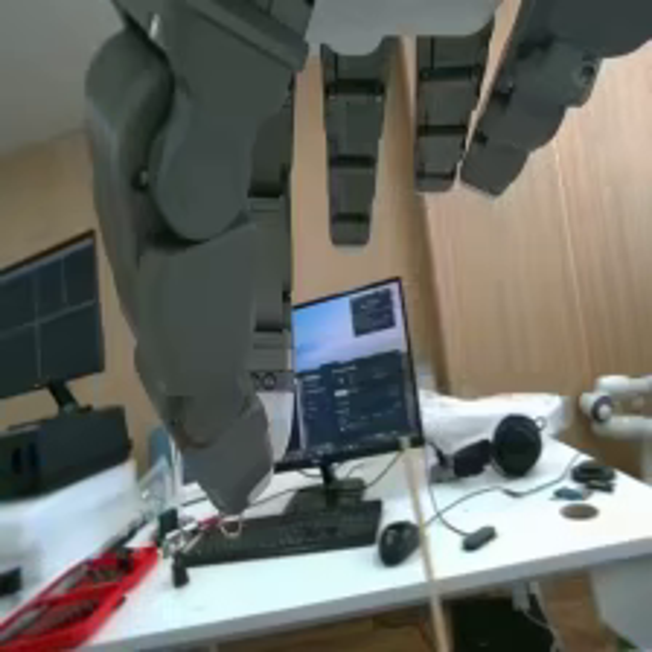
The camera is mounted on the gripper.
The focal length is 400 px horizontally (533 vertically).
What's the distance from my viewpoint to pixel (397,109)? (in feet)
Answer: 9.1 ft
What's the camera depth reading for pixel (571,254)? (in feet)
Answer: 8.2 ft
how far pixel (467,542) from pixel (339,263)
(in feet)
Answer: 7.2 ft
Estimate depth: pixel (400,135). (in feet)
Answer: 9.0 ft
